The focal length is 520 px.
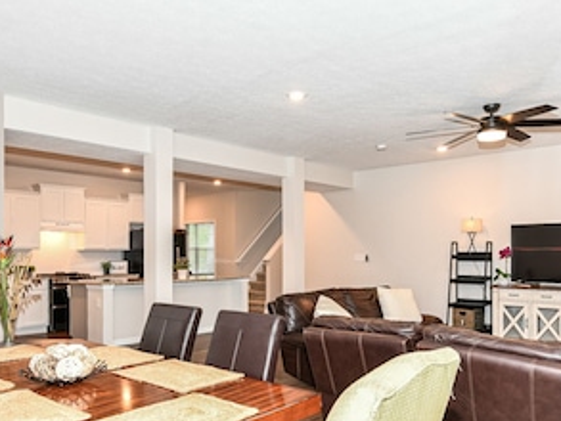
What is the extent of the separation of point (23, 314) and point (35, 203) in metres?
1.70

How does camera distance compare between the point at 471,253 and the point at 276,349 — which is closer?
the point at 276,349

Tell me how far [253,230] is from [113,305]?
4.63m

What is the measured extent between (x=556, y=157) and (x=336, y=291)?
341 cm

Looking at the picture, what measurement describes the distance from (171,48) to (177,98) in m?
1.10

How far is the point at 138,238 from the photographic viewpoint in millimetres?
8954

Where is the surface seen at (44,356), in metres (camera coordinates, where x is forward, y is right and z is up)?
(1.99, -0.94, -0.59)

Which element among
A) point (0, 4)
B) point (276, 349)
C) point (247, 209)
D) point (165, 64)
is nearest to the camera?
point (276, 349)

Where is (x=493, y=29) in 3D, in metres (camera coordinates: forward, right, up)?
(3.38, 1.28, 1.06)

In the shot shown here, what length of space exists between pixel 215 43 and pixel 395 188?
532 centimetres

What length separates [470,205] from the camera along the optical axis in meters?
7.51

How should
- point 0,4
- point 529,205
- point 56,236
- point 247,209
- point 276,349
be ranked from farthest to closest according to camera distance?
point 247,209, point 56,236, point 529,205, point 0,4, point 276,349

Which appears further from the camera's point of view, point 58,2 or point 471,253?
point 471,253

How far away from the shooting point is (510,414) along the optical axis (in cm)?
251

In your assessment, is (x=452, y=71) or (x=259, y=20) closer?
(x=259, y=20)

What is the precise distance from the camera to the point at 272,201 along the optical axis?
423 inches

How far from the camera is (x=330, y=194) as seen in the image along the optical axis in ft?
30.0

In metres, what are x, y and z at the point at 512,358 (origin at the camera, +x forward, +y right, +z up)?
(2.47, 1.12, -0.73)

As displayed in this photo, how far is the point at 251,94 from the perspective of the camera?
462 cm

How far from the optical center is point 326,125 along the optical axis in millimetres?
5748

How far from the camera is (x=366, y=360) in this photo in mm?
3059

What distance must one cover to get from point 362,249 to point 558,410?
6.26m

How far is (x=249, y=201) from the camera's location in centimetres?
1095
